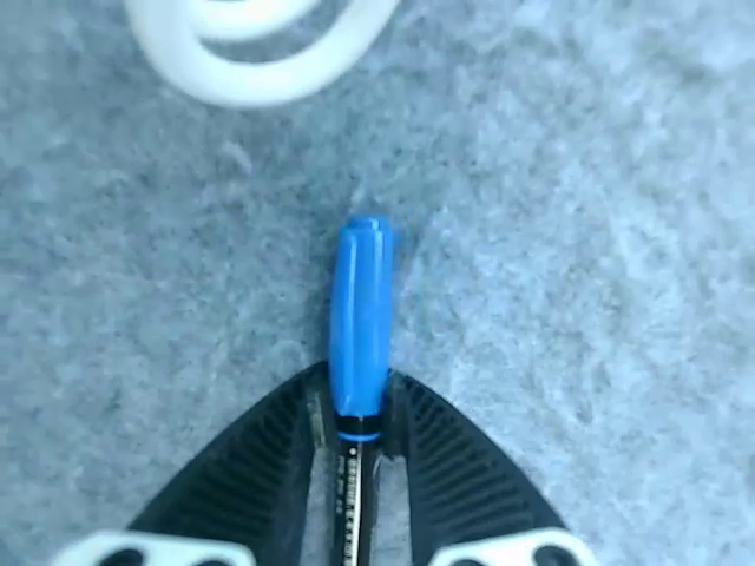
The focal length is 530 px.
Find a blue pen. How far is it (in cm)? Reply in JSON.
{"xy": [359, 296], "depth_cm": 10.3}
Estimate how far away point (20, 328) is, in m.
0.116
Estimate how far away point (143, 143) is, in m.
0.109
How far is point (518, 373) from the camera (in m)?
0.122
